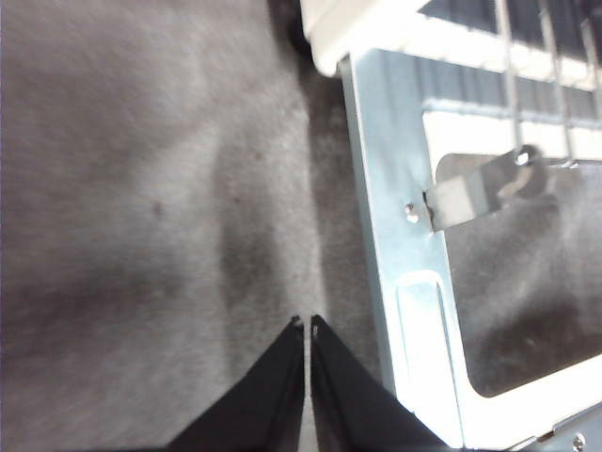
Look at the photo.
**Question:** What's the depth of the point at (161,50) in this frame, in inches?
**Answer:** 6.1

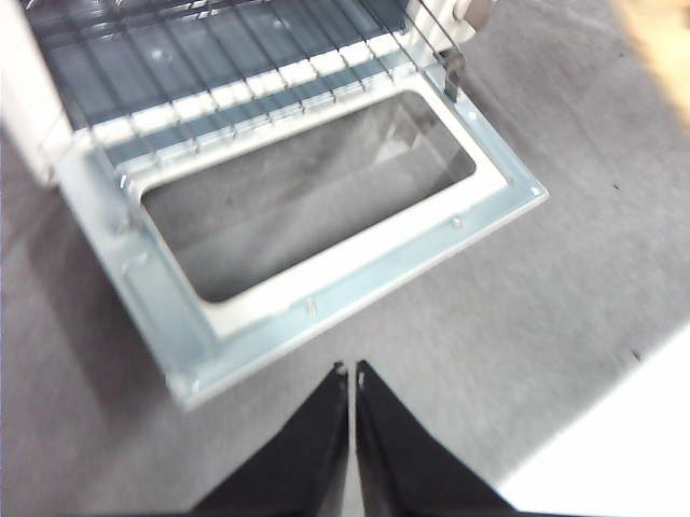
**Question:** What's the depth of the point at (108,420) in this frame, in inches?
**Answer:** 10.8

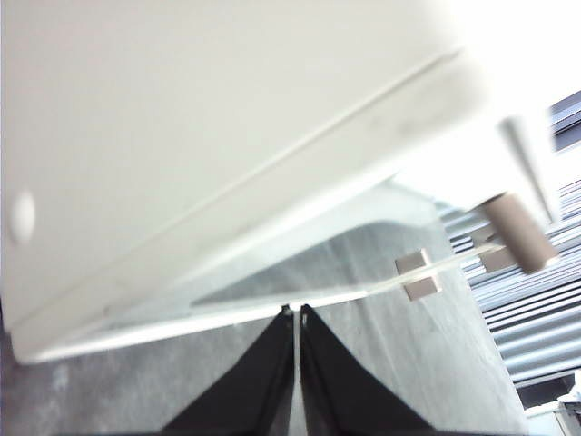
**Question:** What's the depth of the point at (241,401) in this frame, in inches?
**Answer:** 2.9

